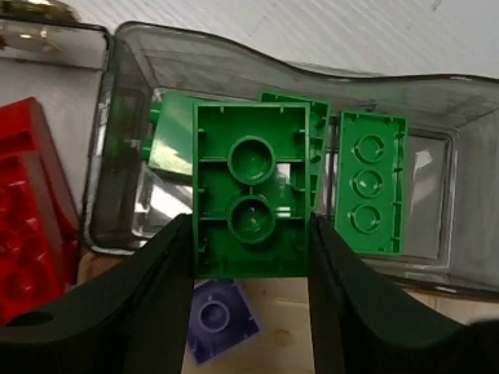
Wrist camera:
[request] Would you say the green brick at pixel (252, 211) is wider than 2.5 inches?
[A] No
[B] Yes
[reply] [A]
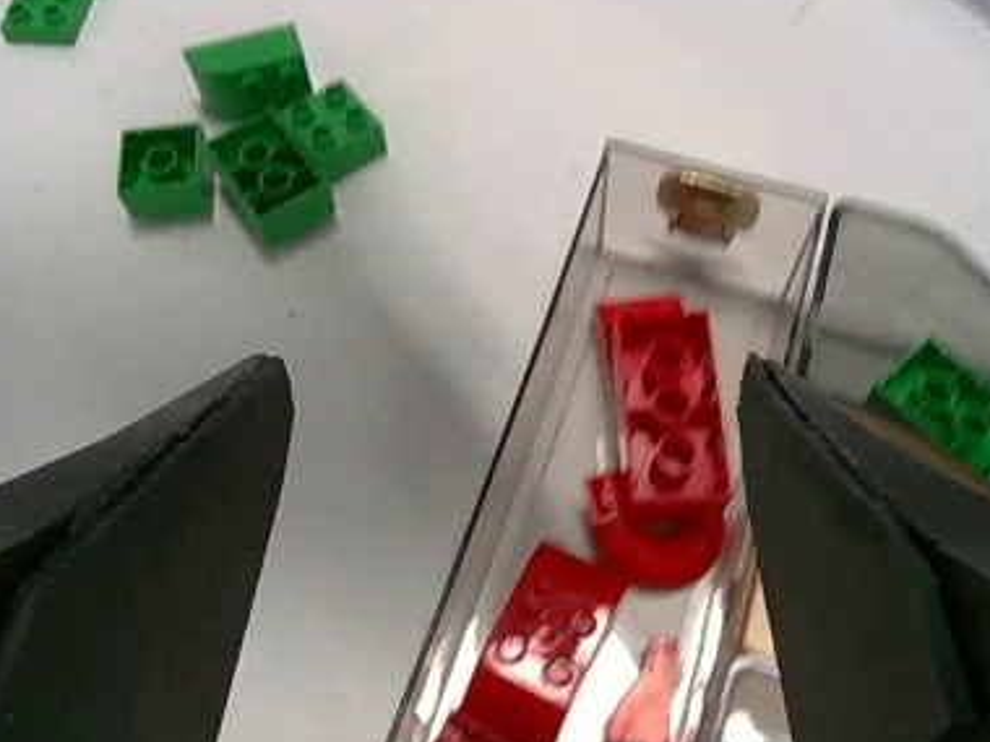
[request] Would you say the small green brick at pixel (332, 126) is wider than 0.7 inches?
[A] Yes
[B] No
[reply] [A]
